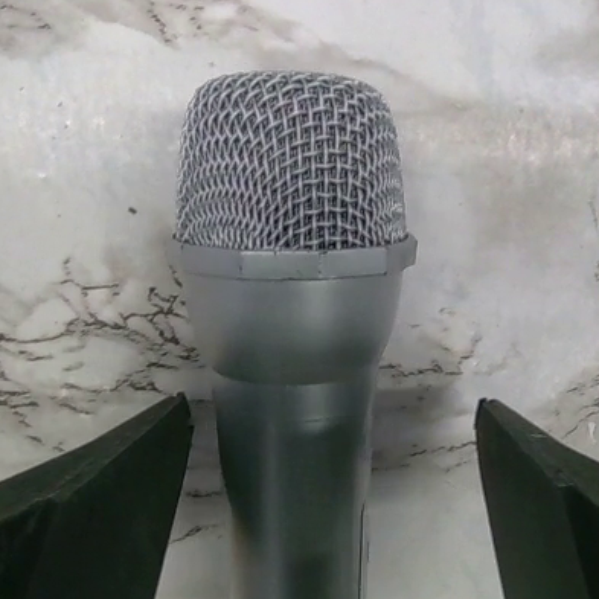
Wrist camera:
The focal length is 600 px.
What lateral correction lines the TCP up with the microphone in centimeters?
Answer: Maybe 0.4cm to the left.
